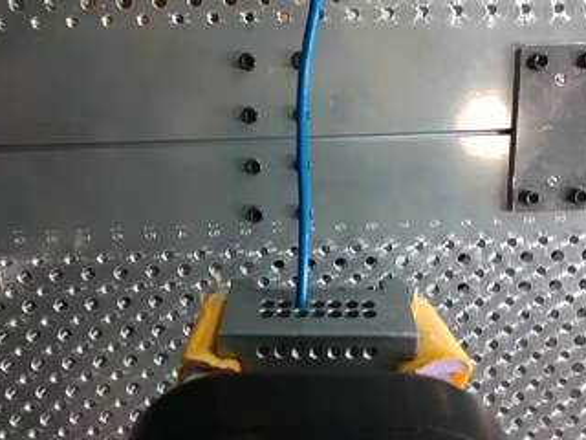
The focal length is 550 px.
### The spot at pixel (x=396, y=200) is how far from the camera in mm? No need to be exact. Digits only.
345

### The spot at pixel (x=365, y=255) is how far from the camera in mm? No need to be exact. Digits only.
352

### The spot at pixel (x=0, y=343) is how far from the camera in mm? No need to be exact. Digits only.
363

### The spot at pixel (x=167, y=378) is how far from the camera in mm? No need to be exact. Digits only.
369

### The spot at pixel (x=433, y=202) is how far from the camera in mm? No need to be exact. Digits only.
346

